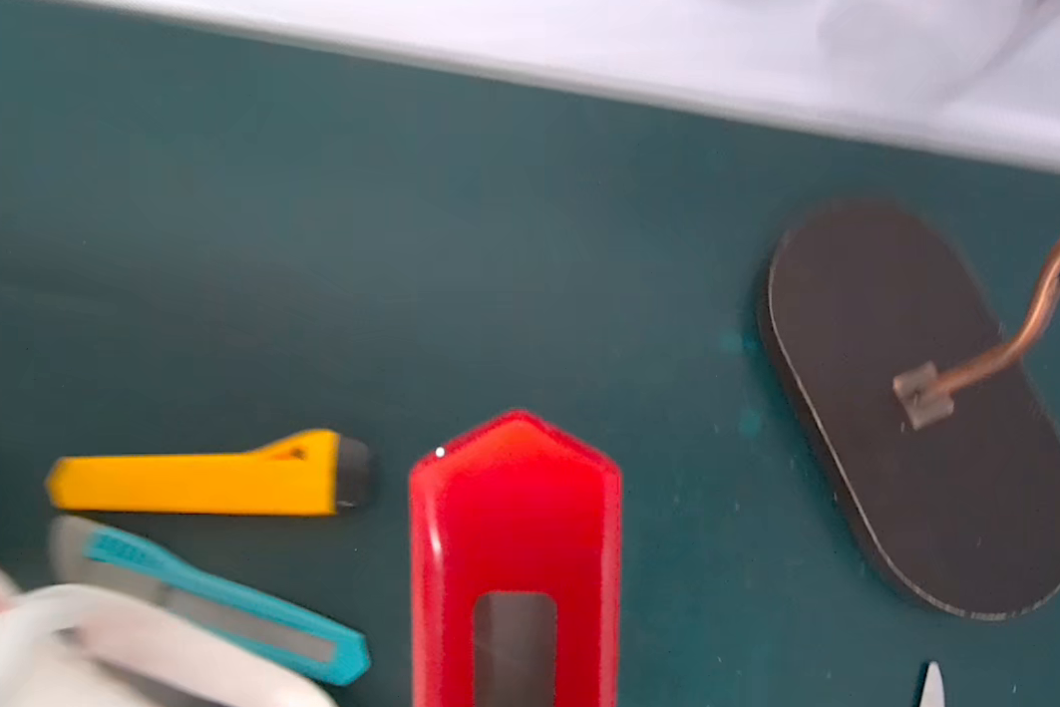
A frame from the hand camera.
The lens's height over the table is 347mm.
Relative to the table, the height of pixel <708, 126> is 0mm.
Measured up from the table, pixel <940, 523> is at 16mm.
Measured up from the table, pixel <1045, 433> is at 16mm.
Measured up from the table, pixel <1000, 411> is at 16mm.
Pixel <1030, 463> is 16mm above the table.
